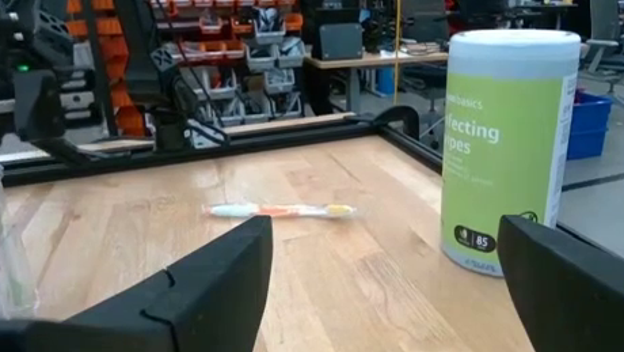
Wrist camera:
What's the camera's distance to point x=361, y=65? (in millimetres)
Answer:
2370 millimetres
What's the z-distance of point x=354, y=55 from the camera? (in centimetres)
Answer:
240 centimetres
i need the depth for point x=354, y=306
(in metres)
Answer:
0.38 metres
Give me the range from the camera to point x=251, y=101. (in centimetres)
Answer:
241 centimetres
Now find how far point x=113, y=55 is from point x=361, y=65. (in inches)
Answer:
55 inches
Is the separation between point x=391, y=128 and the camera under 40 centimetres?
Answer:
no
